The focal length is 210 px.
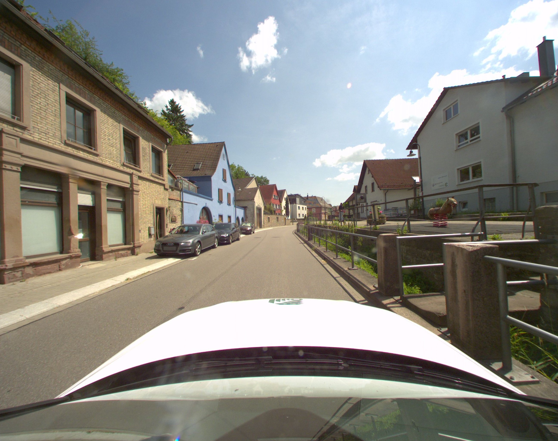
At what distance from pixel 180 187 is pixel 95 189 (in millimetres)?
7723

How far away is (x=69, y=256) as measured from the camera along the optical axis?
6967 millimetres

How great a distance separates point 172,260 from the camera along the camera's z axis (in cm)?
843

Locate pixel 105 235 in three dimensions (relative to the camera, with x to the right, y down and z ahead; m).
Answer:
(-7.20, 0.64, 8.46)

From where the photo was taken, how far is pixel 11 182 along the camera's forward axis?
5475 millimetres

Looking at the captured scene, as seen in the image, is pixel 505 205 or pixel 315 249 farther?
pixel 505 205

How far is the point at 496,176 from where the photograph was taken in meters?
13.3

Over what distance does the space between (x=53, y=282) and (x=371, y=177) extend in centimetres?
3305

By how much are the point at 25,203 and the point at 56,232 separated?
1375 mm

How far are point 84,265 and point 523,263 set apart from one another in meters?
10.9

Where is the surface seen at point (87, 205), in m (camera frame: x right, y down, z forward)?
(-7.55, -0.52, 8.07)

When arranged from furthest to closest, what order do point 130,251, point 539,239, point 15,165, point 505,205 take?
point 505,205 > point 130,251 > point 15,165 > point 539,239

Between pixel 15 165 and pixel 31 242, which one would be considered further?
pixel 31 242

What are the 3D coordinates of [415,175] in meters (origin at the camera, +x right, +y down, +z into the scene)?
(18.01, -5.87, 28.43)

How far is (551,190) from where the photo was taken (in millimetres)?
10805

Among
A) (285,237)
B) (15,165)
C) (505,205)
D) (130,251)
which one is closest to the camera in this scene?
(15,165)

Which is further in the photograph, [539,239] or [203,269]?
[203,269]

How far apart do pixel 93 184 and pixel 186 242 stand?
4165 millimetres

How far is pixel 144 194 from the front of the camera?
11076mm

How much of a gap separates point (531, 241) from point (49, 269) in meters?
11.0

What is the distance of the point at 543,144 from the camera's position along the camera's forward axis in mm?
11079

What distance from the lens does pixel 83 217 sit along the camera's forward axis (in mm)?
8307

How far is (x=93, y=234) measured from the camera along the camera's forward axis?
8.33 meters
